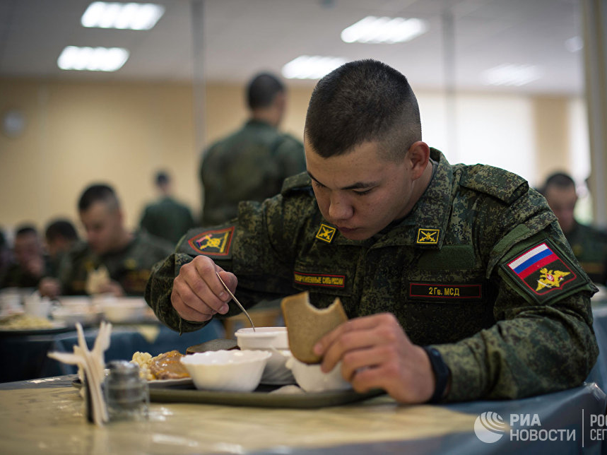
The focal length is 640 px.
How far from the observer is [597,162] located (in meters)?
5.02

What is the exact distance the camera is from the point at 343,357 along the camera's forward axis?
2.91ft

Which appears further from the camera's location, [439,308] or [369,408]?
[439,308]

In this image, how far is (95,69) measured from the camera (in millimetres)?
8045

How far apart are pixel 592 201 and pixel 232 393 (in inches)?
191

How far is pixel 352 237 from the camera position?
1.26 m

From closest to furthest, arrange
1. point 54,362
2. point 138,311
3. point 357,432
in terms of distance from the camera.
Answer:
point 357,432 < point 54,362 < point 138,311

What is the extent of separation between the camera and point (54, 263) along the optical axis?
5.07 metres

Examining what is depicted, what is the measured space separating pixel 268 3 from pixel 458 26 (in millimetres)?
2213

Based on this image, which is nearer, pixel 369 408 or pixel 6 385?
pixel 369 408

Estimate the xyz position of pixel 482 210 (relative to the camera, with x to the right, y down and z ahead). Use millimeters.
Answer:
(364, -35, 1300)

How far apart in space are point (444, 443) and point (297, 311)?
28 cm

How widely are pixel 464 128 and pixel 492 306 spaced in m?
9.40

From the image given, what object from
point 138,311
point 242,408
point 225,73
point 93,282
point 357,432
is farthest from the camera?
point 225,73

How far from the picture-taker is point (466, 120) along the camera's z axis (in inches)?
402

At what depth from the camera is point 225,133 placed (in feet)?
29.4

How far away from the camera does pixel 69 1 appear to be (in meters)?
5.74

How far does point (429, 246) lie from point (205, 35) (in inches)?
240

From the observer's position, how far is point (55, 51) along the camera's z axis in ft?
23.6

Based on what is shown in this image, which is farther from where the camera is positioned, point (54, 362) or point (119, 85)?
point (119, 85)

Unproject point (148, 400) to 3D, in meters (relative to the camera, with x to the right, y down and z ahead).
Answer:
(-0.23, 0.26, 0.96)

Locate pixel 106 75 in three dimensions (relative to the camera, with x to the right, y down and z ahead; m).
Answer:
(-2.57, -1.97, 8.34)

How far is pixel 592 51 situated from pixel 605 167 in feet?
3.03
